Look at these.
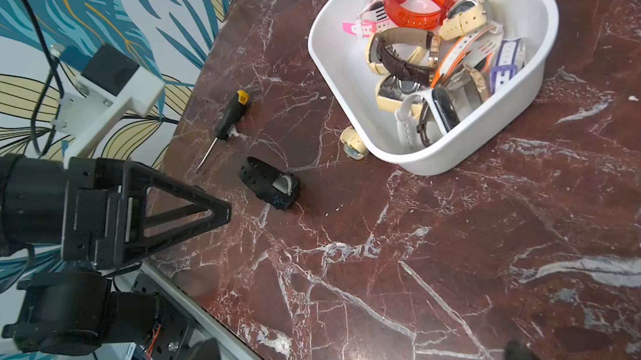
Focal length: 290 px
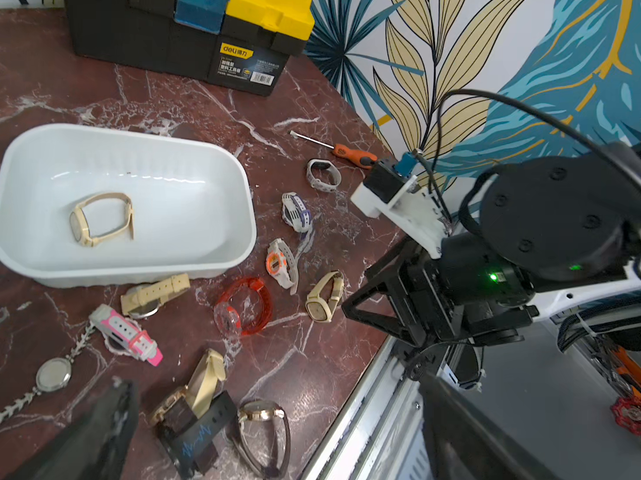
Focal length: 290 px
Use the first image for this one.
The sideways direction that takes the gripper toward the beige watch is right.
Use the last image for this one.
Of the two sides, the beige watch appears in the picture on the left.
